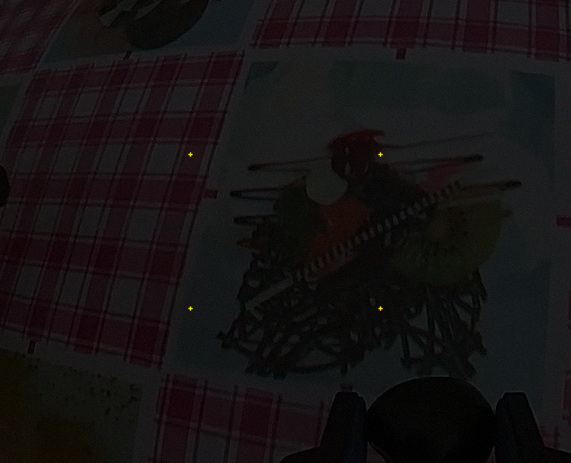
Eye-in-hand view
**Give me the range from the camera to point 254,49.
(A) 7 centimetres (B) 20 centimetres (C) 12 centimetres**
B

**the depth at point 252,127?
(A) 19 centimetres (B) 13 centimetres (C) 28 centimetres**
A

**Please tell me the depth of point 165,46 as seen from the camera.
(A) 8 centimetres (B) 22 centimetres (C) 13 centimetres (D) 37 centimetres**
B

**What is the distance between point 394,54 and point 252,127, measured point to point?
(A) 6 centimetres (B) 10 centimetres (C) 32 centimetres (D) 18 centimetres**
A

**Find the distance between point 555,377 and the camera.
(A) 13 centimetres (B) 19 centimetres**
A

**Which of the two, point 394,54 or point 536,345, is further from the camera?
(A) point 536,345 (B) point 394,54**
B

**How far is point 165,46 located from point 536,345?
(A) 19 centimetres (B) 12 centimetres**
A

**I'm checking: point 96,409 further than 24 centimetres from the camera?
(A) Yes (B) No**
B

